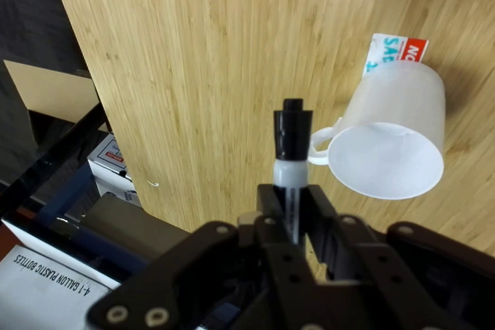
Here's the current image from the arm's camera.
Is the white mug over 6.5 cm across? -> yep
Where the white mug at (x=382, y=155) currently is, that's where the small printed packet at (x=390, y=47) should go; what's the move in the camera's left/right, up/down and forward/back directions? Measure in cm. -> left 0.4 cm, down 8.0 cm and forward 0.5 cm
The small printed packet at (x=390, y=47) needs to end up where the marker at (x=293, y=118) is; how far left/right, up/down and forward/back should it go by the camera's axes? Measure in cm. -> left 9.1 cm, down 6.7 cm and back 10.0 cm
